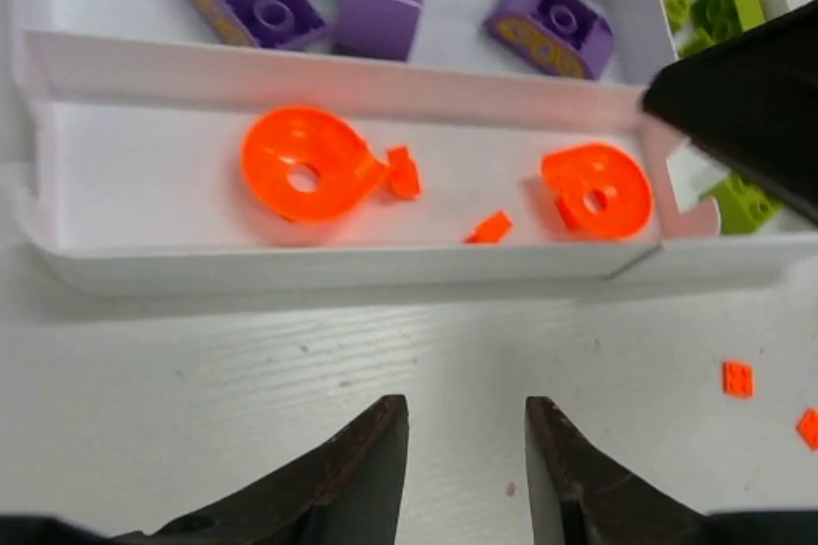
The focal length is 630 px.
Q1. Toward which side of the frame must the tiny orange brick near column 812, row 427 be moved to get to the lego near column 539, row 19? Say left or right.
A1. Left

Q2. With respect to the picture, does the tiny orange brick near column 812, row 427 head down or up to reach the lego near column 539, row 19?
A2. Up

